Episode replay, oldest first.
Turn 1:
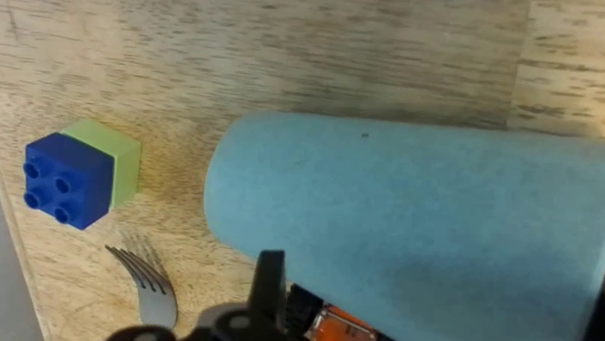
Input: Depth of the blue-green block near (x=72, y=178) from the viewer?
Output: Roughly 0.24 metres.
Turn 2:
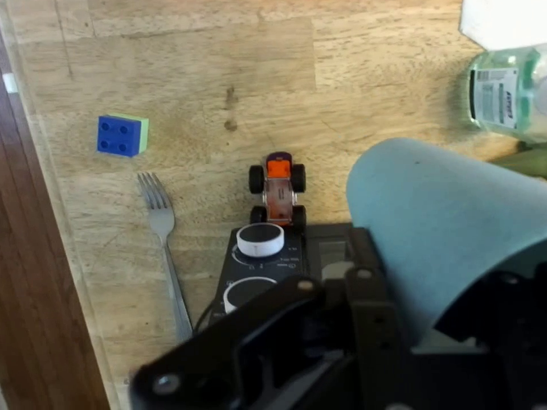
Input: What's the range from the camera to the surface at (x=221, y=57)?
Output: Estimated at 0.40 metres.
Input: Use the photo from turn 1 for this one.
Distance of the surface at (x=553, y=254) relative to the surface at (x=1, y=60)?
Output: 0.26 metres or so.
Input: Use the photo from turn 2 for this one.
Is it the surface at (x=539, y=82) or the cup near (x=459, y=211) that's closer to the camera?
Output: Going with the cup near (x=459, y=211).
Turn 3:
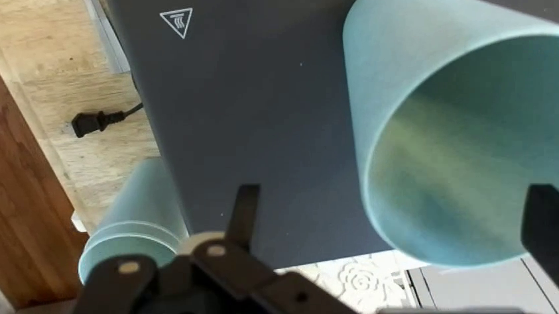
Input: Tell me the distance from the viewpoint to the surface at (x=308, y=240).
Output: Depth: 0.34 metres.
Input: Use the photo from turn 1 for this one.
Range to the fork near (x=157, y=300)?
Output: 0.30 metres from the camera.
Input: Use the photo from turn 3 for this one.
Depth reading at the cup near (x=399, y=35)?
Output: About 0.16 metres.
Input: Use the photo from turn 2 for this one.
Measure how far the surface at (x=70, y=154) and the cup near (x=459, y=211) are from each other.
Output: Estimated: 0.40 metres.
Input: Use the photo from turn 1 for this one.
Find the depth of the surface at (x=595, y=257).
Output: It's about 0.12 metres away.
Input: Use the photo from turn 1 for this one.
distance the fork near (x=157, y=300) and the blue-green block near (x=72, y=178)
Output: Estimated: 0.10 metres.
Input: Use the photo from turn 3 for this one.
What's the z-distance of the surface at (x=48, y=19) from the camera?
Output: 0.44 metres or so.
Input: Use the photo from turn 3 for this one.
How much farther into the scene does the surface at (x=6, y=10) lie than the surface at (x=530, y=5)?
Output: My estimate is 0.18 metres.
